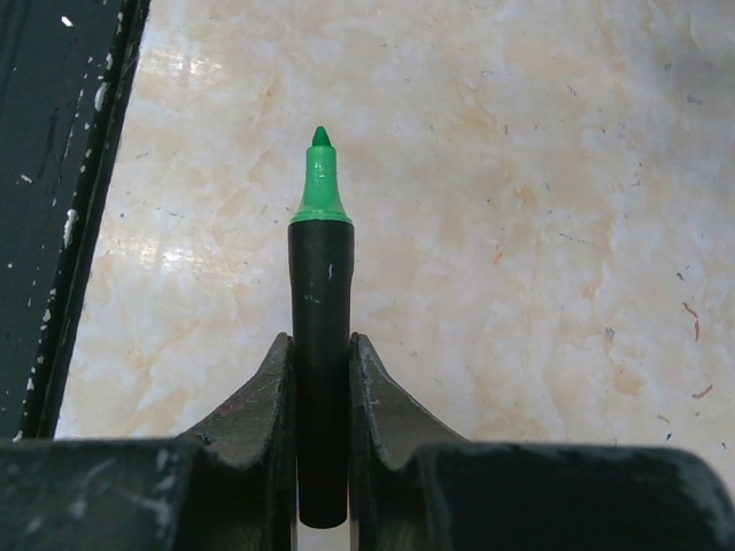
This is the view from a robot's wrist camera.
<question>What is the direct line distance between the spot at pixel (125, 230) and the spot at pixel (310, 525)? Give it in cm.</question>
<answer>Estimated: 16 cm.</answer>
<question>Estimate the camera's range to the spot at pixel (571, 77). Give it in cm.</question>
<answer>Around 29 cm.</answer>
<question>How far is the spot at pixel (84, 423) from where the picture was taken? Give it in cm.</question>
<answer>I'd say 21 cm.</answer>
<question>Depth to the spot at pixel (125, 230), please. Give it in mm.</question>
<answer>I'd estimate 223 mm.</answer>
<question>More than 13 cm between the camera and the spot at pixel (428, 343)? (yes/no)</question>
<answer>Yes.</answer>
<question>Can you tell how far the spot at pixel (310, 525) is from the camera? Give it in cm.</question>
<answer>12 cm.</answer>
